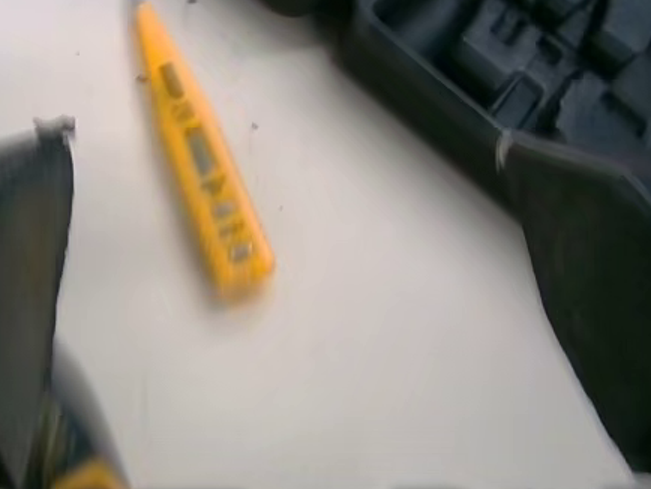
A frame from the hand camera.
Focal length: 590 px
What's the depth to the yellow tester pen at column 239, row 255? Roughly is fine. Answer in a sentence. The z-distance from the camera to the yellow tester pen at column 239, row 255 is 17 centimeters.
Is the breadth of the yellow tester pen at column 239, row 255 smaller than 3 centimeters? yes
